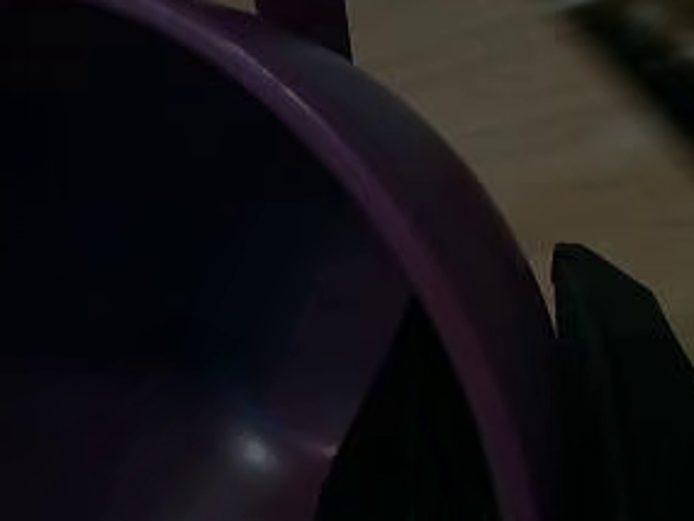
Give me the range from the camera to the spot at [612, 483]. The spot at [612, 483] is at a depth of 7 centimetres.
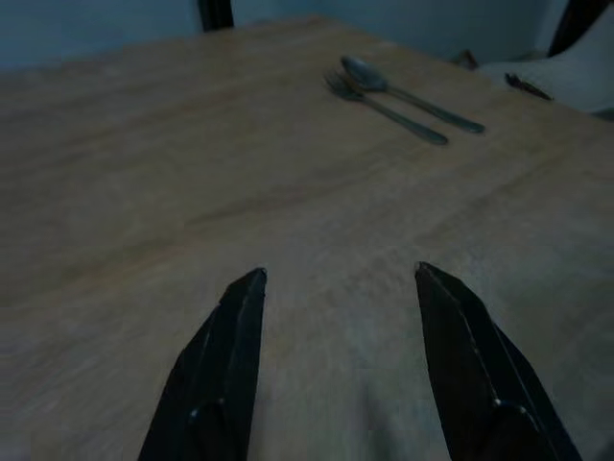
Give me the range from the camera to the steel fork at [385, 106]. The steel fork at [385, 106] is at a depth of 39 centimetres.
